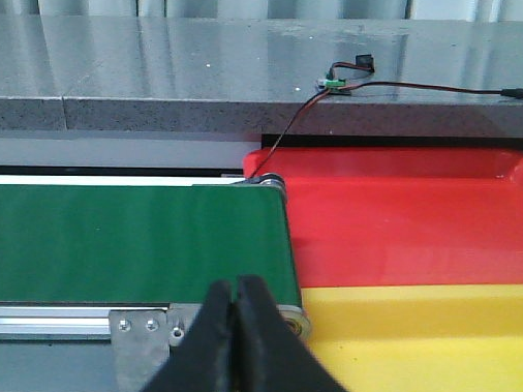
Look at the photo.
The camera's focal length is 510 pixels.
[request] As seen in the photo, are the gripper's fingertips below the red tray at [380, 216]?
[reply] Yep
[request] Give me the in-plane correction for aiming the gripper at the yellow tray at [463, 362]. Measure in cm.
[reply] right: 15.0, down: 16.3
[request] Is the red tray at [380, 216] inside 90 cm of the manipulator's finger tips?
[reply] Yep
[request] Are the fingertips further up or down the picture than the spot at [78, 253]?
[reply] Down
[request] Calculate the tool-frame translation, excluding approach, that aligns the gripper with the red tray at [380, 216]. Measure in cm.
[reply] right: 14.6, down: 14.6
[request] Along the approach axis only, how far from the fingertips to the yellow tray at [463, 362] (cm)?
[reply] 18.0
